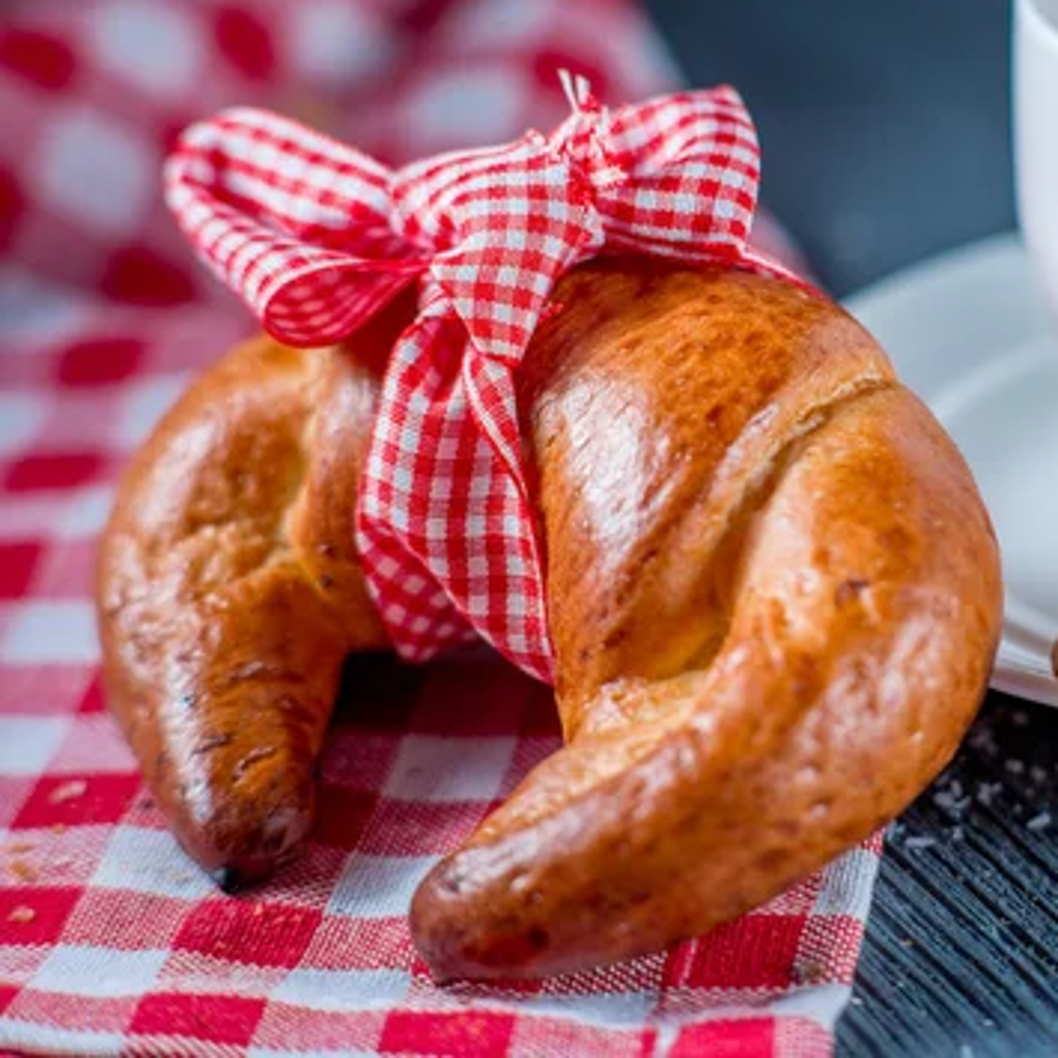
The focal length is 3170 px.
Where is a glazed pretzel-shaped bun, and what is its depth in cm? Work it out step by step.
Pixel: (663, 609)
Endpoints: (108, 645), (993, 582)
Size in pixels = √((993 - 108)² + (645 - 582)²) = 887 px
True size ≈ 11.0 cm
Distance from the camera = focal length · true size / size in pixels = 3170 · 11.0 / 887 = 39.3 cm
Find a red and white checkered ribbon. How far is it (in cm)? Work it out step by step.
Pixel: (463, 317)
Endpoints: (385, 627), (570, 78)
Size in pixels = √((570 - 385)² + (627 - 78)²) = 579 px
True size ≈ 7.7 cm
Distance from the camera = focal length · true size / size in pixels = 3170 · 7.7 / 579 = 42.2 cm
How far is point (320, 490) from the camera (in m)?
0.428
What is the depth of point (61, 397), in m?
0.547
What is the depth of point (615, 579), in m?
0.390
